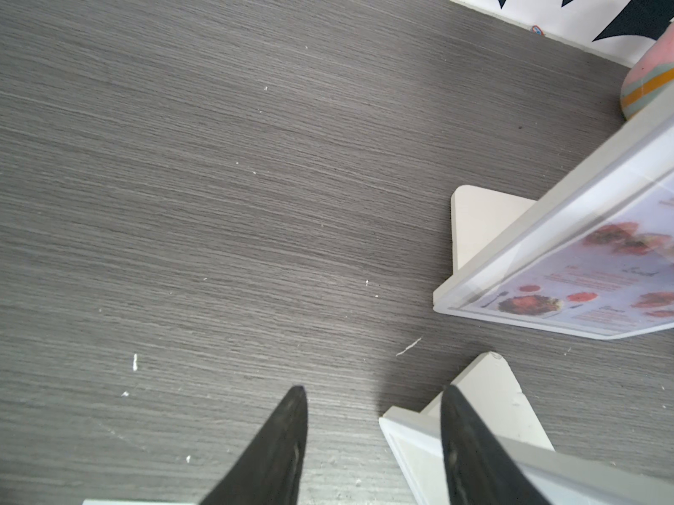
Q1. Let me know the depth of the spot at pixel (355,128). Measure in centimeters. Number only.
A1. 24.5

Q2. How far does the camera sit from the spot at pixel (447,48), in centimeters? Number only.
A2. 27.0

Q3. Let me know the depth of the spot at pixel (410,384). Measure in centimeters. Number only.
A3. 20.7

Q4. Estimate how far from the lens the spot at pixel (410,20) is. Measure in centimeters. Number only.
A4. 27.2

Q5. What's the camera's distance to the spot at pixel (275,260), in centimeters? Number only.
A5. 21.8

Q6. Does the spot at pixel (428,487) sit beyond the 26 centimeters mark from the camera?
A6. no

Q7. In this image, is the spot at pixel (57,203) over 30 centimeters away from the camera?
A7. no

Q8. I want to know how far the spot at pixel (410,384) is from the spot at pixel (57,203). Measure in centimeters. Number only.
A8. 27.5

